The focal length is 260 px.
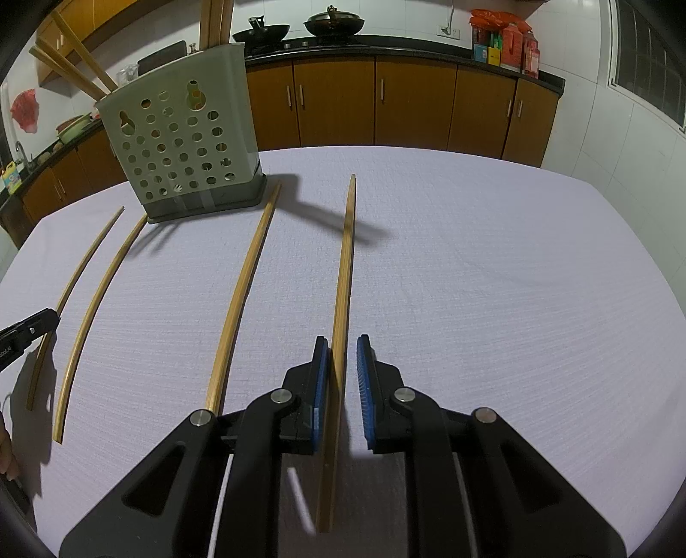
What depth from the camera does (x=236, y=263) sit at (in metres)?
0.178

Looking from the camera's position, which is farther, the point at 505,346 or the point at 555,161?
the point at 555,161

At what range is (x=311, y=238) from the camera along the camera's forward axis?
0.633 ft

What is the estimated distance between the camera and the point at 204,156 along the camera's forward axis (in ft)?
0.592

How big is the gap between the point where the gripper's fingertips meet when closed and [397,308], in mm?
43

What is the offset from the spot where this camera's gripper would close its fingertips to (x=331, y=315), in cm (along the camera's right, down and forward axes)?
(-0.8, -1.6, 2.0)

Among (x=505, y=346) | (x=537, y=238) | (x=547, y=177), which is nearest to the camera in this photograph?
(x=505, y=346)

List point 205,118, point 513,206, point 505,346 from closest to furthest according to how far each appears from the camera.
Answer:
point 505,346
point 205,118
point 513,206

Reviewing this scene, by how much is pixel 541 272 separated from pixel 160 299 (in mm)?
289

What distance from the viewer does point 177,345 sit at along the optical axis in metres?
0.136

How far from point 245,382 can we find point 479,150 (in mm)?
1632

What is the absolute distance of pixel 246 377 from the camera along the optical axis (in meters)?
0.125

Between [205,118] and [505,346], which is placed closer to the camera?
[505,346]

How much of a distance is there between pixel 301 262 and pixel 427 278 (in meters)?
0.084

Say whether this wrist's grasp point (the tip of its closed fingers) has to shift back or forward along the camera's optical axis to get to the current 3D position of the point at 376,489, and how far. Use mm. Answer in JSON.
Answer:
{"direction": "back", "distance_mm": 41}

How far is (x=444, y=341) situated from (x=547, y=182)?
0.321m

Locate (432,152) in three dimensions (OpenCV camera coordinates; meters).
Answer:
(0.115, -0.163, 0.300)

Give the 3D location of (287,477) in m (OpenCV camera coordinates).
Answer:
(-0.025, 0.088, 0.092)

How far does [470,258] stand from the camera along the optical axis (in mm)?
177

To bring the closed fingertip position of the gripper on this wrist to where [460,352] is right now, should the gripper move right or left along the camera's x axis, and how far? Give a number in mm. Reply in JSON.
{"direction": "right", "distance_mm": 63}

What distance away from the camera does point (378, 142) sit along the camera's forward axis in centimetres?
124.9

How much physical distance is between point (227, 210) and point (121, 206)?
0.197 meters

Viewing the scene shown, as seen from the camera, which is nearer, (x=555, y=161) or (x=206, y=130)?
(x=206, y=130)

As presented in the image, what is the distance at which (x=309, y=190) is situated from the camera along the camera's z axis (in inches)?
9.31

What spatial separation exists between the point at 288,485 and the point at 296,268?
0.129 m

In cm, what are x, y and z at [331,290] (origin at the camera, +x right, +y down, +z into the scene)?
(-0.7, 0.7, 16.1)

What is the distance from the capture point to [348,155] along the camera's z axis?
0.287 m
